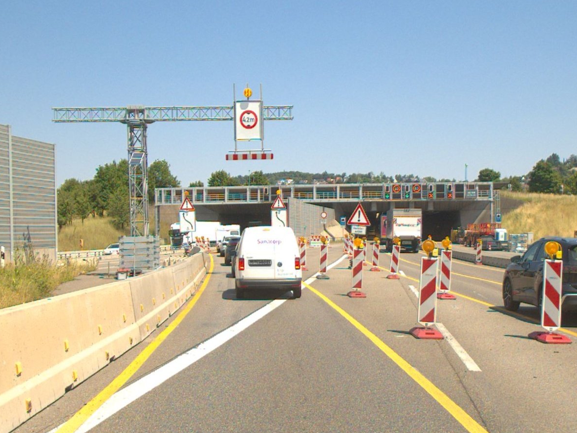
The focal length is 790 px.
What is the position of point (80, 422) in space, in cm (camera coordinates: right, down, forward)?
(-175, 165, 663)

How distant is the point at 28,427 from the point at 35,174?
30809 mm

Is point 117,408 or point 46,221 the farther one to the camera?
point 46,221

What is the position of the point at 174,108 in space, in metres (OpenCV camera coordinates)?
(-4.76, -4.30, 33.23)

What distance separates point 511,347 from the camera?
38.1ft

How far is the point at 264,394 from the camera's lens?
7.86 metres

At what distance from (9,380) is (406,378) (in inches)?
169

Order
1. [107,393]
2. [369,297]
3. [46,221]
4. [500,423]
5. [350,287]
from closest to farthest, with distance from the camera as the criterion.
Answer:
[500,423], [107,393], [369,297], [350,287], [46,221]

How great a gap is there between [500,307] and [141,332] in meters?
9.84

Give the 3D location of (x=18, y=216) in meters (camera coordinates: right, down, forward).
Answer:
(-11.62, -0.01, 34.16)

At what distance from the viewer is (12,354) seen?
661 cm

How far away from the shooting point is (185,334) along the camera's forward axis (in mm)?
12971

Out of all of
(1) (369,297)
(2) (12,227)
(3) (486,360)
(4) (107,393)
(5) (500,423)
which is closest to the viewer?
(5) (500,423)

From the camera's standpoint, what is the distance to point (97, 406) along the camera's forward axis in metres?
7.54

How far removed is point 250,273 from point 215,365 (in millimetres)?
10307

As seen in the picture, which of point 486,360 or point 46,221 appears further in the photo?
point 46,221

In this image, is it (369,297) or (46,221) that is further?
(46,221)

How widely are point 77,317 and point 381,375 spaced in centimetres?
348

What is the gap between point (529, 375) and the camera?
904 cm

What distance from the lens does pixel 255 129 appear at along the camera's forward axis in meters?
33.5

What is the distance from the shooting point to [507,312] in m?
17.3

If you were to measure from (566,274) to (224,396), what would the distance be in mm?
7090

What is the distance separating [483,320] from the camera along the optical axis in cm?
1555
